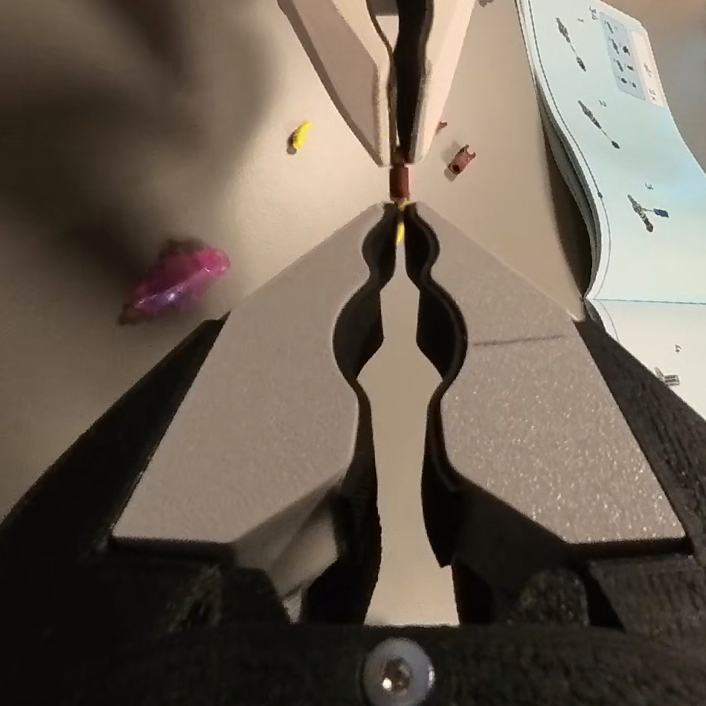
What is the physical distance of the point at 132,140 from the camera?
0.537 feet

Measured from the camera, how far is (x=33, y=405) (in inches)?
5.60

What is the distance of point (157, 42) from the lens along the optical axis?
0.172 meters

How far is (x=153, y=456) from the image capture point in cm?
7.9

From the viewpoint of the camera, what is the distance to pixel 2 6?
0.152m

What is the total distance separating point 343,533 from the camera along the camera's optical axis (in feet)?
0.256

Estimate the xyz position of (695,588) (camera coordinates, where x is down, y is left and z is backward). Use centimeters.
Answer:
(2.3, -3.5, -6.2)

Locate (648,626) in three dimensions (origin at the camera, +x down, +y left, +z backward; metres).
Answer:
(0.025, -0.028, -0.059)

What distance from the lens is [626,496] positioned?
7.0 cm

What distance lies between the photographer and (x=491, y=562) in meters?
0.075

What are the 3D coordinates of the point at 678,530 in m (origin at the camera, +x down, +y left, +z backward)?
(0.019, -0.036, -0.066)

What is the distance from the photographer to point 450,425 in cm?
7.9
